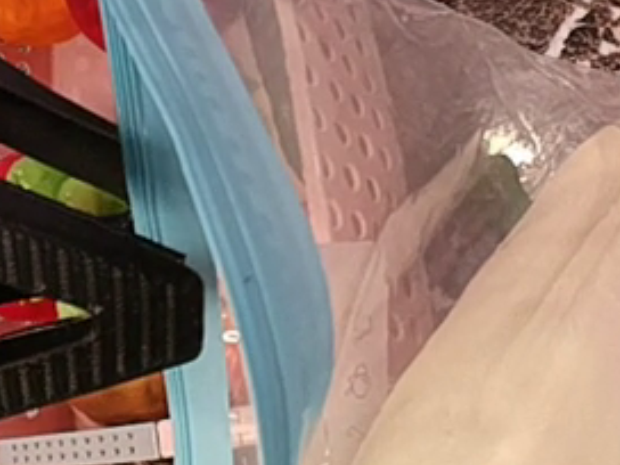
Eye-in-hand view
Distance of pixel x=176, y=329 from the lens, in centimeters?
10.6 centimeters

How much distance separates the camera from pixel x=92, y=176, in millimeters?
127 millimeters

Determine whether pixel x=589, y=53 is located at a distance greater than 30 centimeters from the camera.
no

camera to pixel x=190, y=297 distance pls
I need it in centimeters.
10.5 centimeters

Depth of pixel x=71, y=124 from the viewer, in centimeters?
12.3 centimeters

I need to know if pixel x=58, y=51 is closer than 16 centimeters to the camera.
no

